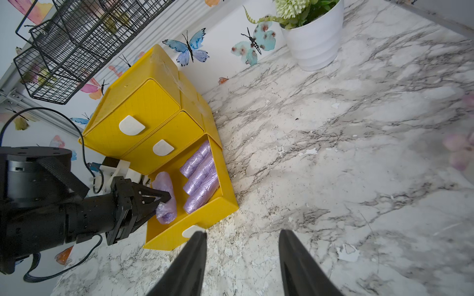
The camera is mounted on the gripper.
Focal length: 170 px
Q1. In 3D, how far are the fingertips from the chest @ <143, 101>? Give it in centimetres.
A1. 29.2 centimeters.

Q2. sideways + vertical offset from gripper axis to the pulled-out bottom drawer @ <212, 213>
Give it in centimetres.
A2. Left by 4.9 centimeters / down by 15.0 centimeters.

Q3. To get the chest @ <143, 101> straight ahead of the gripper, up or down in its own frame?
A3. Up.

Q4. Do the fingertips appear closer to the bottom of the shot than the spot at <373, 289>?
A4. No.

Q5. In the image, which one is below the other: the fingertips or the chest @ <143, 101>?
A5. The fingertips.

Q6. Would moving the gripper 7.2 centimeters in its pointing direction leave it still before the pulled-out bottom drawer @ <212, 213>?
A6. Yes.

